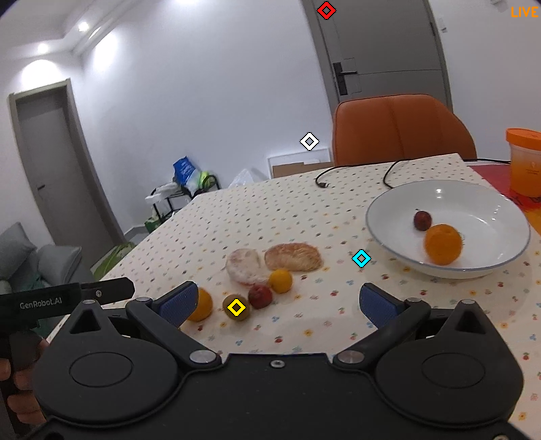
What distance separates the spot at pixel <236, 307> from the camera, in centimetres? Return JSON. {"answer_cm": 22.9}
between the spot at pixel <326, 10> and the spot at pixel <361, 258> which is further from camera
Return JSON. {"answer": "spot at pixel <326, 10>"}
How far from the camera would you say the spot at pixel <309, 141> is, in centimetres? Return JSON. {"answer_cm": 172.9}
